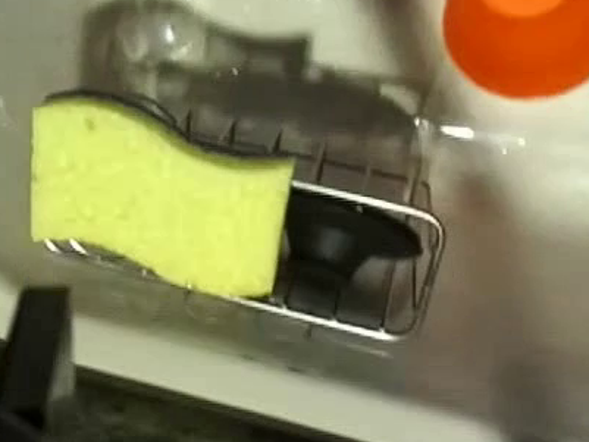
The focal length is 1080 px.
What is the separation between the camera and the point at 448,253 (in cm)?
60.8

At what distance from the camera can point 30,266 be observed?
1.644ft

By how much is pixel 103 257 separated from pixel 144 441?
8.8cm

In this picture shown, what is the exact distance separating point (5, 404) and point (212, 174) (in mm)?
336

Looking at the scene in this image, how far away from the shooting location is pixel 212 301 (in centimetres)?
50.8

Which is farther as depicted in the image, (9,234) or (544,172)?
(544,172)

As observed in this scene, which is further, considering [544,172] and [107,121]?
[544,172]

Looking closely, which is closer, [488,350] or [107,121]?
[107,121]

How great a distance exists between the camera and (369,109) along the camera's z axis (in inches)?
23.82

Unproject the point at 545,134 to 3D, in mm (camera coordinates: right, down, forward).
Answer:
(132, -46, 599)

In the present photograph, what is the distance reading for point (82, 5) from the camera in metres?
0.56

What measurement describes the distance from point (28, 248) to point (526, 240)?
273 millimetres

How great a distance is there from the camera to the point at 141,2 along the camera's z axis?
1.929ft

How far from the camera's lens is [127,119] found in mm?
450

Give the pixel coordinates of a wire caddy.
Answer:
(366, 265)

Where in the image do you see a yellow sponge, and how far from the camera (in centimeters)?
[157, 198], 46.5 centimeters

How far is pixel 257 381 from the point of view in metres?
0.48

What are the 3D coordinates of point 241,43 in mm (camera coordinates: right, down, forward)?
(-30, -99, 598)

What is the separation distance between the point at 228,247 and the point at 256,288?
0.02 meters
